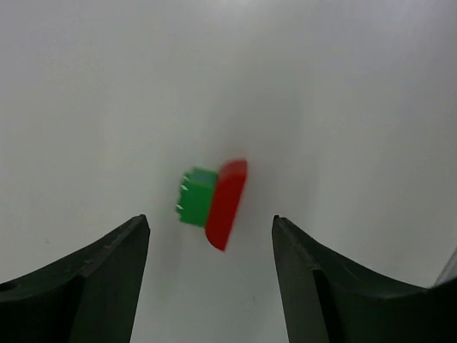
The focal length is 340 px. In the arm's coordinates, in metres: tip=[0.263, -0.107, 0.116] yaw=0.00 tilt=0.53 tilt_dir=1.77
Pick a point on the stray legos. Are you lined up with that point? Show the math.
Stray legos: pixel (213, 201)
Where the gripper would land: (232, 155)
Gap right in the image ≈ -0.011 m
Gap up in the image ≈ -0.026 m
Image right, in the arm's axes = (cos(yaw), sin(yaw)) = (cos(0.00), sin(0.00)) = (1.000, 0.000)
Image up, in the arm's axes = (-sin(yaw), cos(yaw)) = (0.000, 1.000)
Move = gap right · image right + gap up · image up = -0.011 · (1.000, 0.000) + (-0.026) · (0.000, 1.000) = (-0.011, -0.026) m
New position = tip + move = (0.263, -0.107) + (-0.011, -0.026) = (0.252, -0.133) m
Distance to move = √((-0.011)² + (-0.026)²) = 0.028 m
Lined up (within 0.02 m)? 0.028 ≥ 0.02, so no
